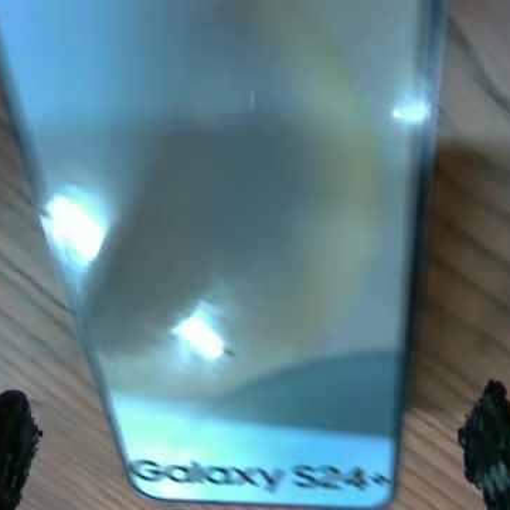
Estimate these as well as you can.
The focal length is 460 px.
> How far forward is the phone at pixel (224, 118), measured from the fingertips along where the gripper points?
1.1 centimeters
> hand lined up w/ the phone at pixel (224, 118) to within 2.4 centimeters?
no
